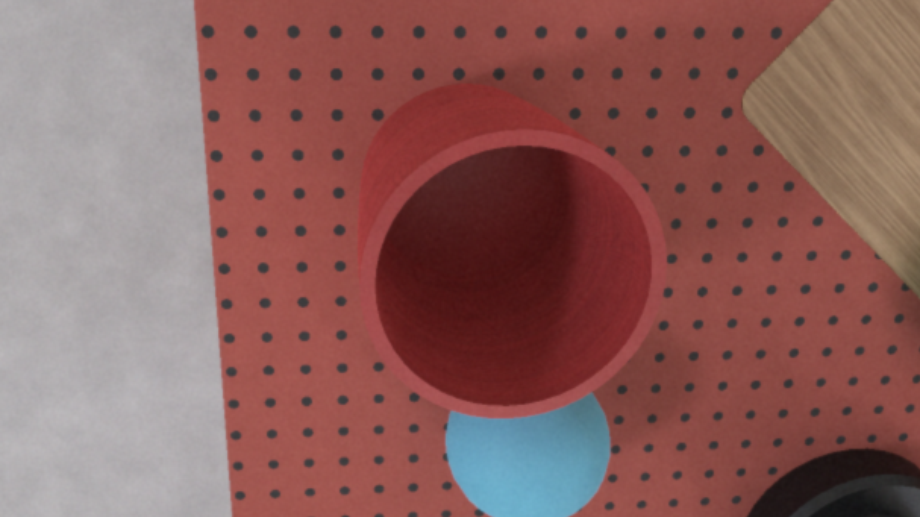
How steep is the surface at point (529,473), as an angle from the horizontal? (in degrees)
17°
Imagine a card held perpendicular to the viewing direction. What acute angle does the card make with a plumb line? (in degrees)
68°
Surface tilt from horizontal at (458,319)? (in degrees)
88°
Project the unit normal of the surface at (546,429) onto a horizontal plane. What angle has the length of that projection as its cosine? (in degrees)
51°
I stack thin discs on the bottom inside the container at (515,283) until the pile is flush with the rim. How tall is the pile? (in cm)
8.5 cm
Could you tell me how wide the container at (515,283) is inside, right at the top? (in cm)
6.9 cm
